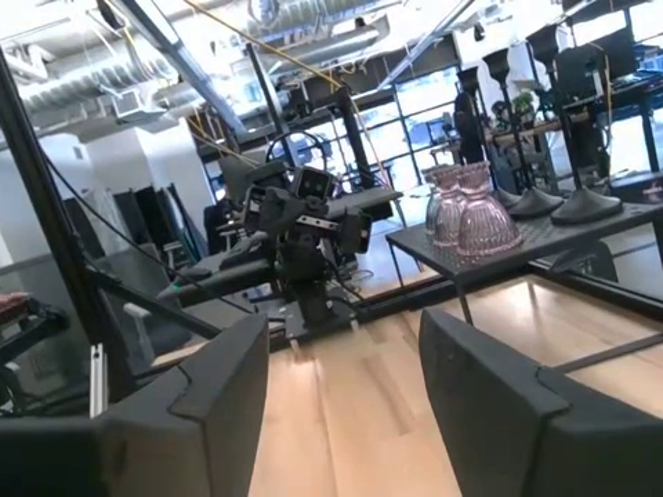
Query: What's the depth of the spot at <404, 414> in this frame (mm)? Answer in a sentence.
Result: The spot at <404, 414> appears at a camera distance of 479 mm.
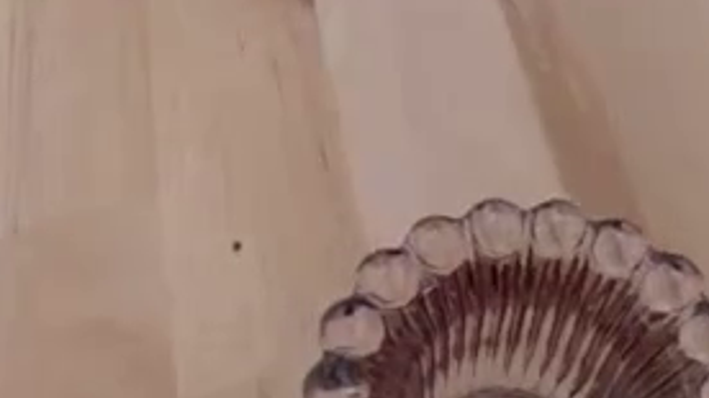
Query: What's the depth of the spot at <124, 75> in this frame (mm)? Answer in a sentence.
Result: The spot at <124, 75> appears at a camera distance of 230 mm.
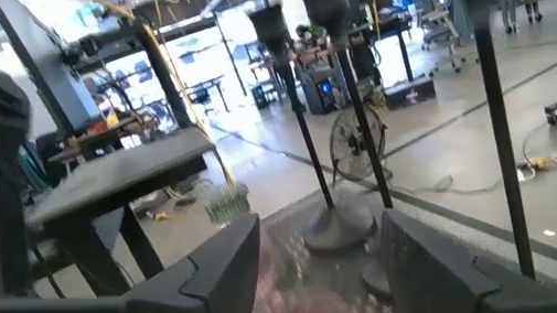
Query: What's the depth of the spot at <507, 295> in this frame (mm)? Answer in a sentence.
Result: The spot at <507, 295> appears at a camera distance of 57 mm.
